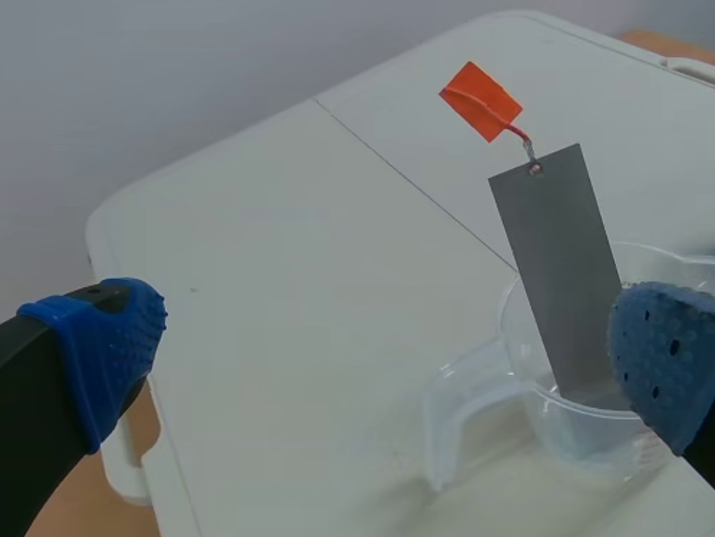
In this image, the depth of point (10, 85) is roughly 58 cm.
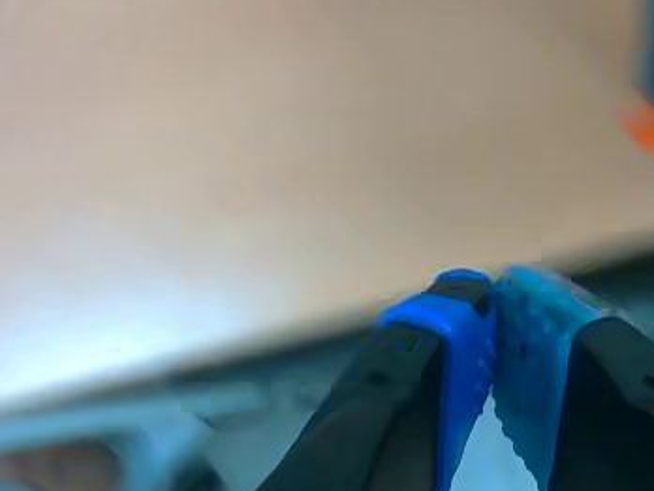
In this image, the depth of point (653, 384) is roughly 8 cm.
